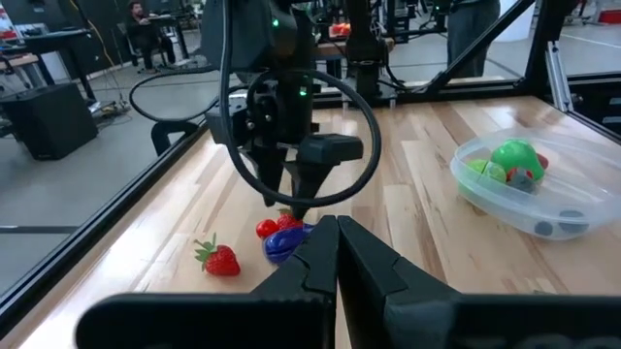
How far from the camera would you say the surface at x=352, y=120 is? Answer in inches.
26.4 in
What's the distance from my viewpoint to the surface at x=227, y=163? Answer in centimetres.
52.0 cm
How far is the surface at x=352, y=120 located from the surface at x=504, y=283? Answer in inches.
17.9 in
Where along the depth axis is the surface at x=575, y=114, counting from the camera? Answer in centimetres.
56.6 cm
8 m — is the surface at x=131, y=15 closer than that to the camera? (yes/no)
yes
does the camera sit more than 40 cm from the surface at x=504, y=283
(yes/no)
no
